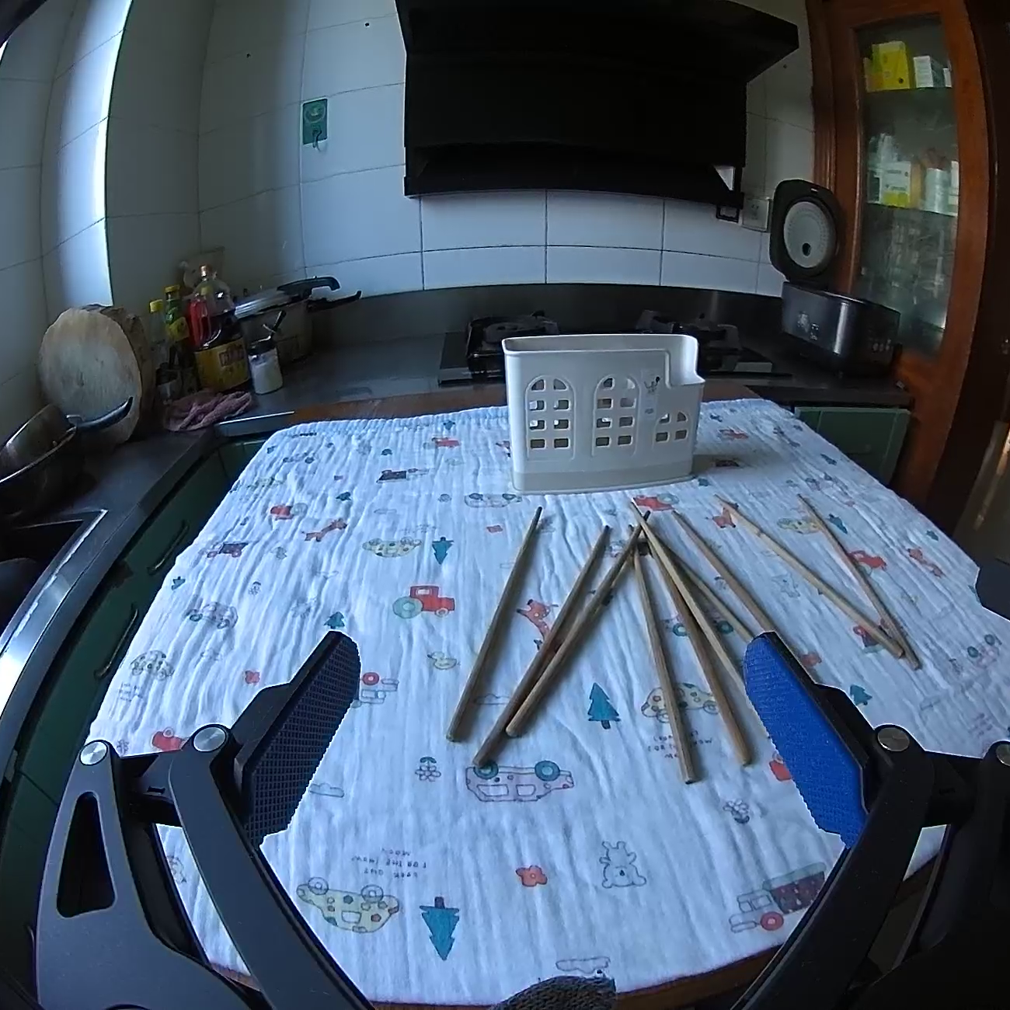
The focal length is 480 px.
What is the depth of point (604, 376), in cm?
41.5
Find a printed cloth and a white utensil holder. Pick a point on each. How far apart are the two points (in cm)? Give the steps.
Printed cloth: pixel (445, 878), depth ~ 17.1 cm
White utensil holder: pixel (605, 408), depth ~ 43.3 cm
Difference in the image plane ~ 28.2 cm
Depth difference = 43.3 - 17.1 = 26.2 cm
Distance = sqrt(difference in the image plane**2 + depth difference**2) = sqrt(28.2**2 + 26.2**2) = 38.5 cm
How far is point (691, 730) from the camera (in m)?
0.244
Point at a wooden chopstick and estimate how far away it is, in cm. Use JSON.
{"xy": [855, 569], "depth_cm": 35.2}
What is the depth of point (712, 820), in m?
0.195
